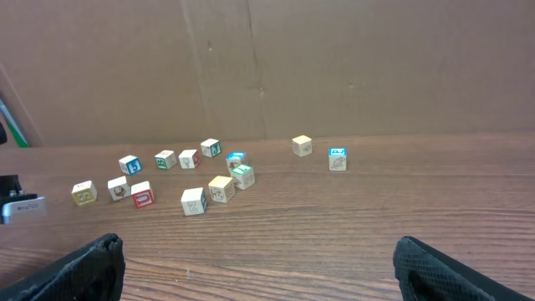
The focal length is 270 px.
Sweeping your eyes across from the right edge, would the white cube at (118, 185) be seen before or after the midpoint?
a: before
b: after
b
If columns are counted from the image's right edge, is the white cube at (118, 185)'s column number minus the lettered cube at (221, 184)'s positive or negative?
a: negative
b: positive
b
